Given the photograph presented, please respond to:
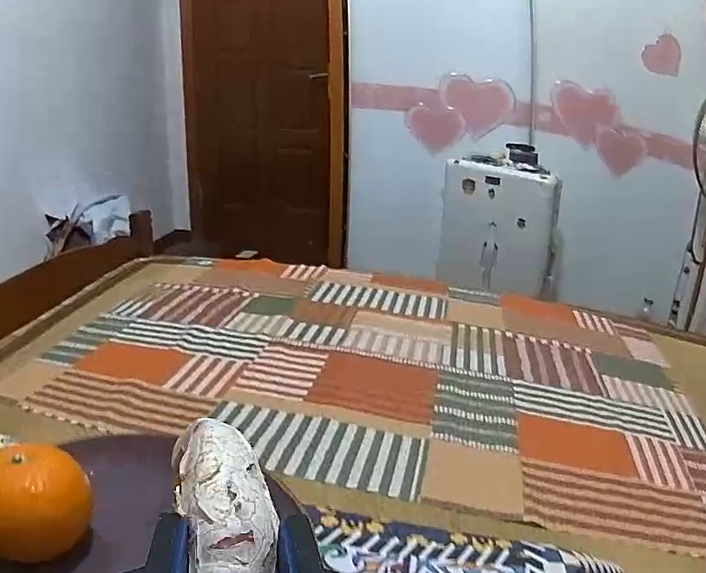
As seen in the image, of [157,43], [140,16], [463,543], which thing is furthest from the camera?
[157,43]

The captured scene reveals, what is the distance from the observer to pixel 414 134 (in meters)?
2.023

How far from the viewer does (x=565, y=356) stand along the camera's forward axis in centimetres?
97.4

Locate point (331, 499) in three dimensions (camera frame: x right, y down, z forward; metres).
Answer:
(-0.018, 0.229, 0.549)

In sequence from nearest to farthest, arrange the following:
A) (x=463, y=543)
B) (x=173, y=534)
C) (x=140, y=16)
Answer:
(x=173, y=534) < (x=463, y=543) < (x=140, y=16)

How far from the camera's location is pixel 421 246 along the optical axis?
7.006ft

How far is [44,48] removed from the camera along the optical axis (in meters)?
1.684

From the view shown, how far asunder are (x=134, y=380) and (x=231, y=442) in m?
0.705

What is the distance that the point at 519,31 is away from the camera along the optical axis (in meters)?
1.821

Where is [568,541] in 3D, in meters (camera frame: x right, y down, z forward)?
(0.253, 0.259, 0.513)

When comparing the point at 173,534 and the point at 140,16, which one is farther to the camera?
the point at 140,16

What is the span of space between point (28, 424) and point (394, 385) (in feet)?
1.782

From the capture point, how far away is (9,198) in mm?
1589

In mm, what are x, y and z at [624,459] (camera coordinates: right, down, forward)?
(400, 215, 671)

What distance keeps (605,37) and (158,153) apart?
87.00 inches

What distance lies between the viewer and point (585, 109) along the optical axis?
6.080 feet

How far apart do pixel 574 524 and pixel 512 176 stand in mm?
1266

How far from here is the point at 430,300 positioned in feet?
3.875

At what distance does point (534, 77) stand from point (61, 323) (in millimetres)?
1799

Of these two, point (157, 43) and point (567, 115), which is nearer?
point (567, 115)

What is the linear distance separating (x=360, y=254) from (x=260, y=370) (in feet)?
4.607

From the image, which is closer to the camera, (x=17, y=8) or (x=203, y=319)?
(x=203, y=319)

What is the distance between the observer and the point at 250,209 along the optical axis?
283.3cm
